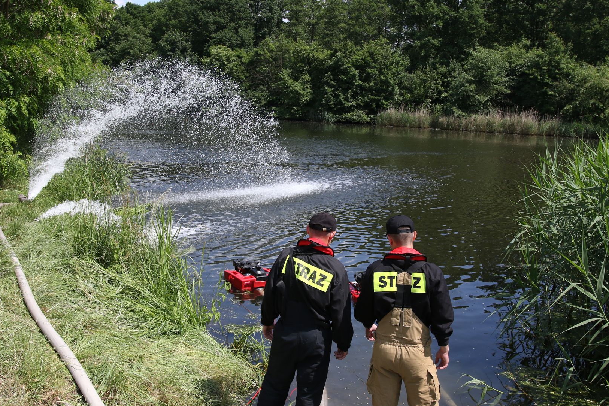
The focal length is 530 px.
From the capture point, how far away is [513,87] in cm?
4362

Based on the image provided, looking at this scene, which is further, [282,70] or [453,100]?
[282,70]

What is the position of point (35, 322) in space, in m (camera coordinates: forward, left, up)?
(4.76, 2.43, -1.08)

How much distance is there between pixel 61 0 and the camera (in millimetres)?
13970

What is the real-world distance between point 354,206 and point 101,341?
10226 millimetres

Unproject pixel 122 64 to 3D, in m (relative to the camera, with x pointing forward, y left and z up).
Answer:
(63.40, 21.52, 16.36)

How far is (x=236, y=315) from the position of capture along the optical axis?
23.9 ft

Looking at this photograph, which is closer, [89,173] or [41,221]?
[41,221]

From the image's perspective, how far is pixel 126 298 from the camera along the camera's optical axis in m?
6.12

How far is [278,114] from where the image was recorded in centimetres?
4999

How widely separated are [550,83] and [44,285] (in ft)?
137

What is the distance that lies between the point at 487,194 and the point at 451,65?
34.0 m

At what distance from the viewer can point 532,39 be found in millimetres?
54017

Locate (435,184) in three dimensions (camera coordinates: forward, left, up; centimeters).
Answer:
(1770, -439, 60)

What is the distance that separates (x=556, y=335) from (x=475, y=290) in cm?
265

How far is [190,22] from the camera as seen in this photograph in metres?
70.4

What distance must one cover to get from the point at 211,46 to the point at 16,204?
5705 centimetres

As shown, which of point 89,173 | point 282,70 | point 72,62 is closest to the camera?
point 89,173

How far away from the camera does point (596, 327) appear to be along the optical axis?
5.85 m

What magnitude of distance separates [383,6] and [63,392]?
61733 millimetres

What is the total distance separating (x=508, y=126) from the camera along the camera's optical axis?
1409 inches

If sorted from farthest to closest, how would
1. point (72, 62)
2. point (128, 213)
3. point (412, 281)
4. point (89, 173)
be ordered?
point (72, 62) → point (89, 173) → point (128, 213) → point (412, 281)

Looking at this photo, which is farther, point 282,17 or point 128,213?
point 282,17
